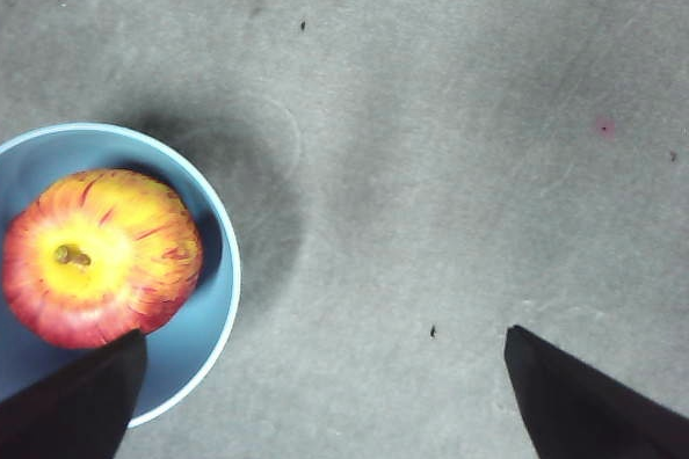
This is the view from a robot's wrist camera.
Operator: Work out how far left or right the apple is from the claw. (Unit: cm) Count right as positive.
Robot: -8.6
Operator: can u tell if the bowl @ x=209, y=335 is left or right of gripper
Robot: left
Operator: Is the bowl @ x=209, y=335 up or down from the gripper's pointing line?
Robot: down
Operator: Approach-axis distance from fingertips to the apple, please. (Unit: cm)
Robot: 7.3
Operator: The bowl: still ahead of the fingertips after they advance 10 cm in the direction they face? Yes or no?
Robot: No
